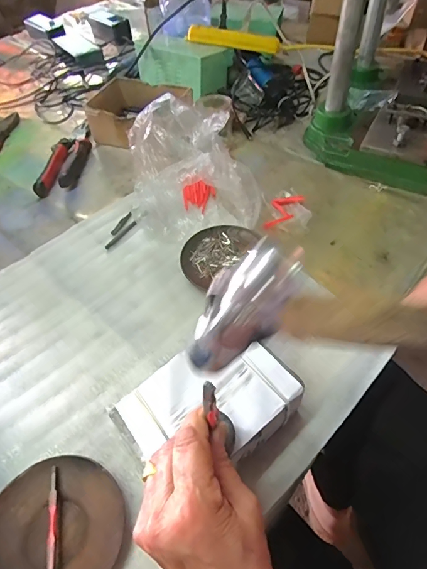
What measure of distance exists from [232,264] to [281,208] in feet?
0.431

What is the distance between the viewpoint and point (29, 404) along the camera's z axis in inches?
15.91

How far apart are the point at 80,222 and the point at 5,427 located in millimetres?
301

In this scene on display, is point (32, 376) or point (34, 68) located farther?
point (34, 68)

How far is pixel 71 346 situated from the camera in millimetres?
447

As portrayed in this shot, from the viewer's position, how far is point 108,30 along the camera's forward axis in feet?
3.453

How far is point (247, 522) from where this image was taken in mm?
227

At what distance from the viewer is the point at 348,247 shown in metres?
0.527

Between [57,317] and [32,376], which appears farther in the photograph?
[57,317]

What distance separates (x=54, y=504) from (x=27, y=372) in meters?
0.149

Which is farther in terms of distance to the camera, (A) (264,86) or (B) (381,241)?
(A) (264,86)

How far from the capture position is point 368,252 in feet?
1.707

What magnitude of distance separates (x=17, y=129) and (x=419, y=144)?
72.5 cm

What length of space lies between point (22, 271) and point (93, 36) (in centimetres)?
93.2

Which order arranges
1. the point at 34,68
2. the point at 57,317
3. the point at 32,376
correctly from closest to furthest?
the point at 32,376
the point at 57,317
the point at 34,68

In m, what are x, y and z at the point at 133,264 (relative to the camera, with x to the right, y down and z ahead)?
(-0.106, -0.026, 0.519)

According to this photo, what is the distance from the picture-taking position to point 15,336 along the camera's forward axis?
1.504ft

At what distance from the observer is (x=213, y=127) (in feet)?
1.852

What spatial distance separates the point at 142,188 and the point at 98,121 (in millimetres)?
223

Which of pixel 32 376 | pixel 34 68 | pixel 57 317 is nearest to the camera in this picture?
pixel 32 376

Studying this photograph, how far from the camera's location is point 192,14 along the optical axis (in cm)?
82.6

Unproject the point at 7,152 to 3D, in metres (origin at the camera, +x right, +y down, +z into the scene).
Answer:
(-0.383, -0.246, 0.731)

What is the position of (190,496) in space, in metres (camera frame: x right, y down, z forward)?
(-0.012, 0.112, 0.209)
